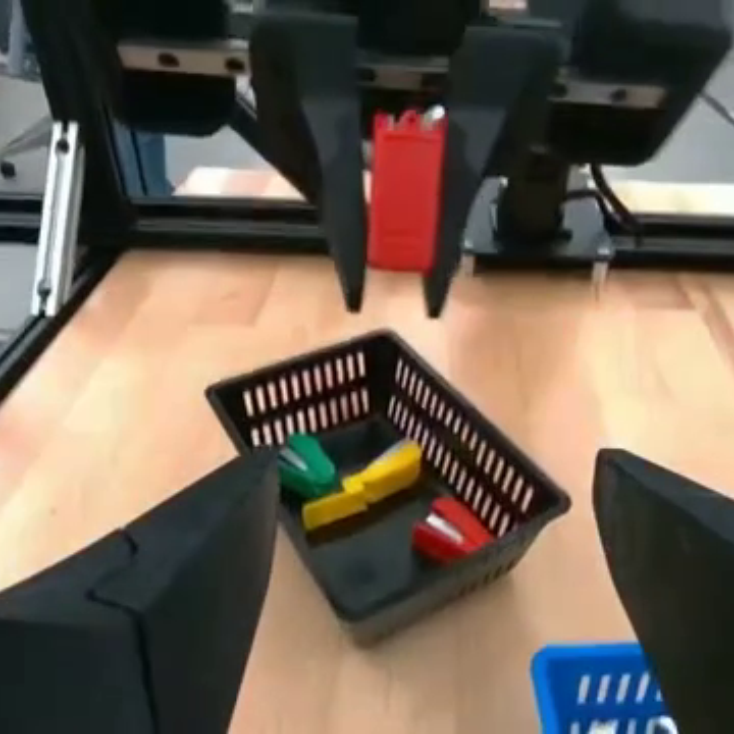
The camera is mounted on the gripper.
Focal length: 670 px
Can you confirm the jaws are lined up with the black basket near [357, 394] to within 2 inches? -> Nope.
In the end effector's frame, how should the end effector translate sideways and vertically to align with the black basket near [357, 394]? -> Left 1.0 inches / down 3.7 inches.
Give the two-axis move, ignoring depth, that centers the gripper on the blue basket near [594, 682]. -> Right 2.4 inches / down 4.9 inches.
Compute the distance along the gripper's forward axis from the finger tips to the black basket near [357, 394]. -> 10.1 inches.
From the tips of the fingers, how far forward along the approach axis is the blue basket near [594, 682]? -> 3.0 inches.
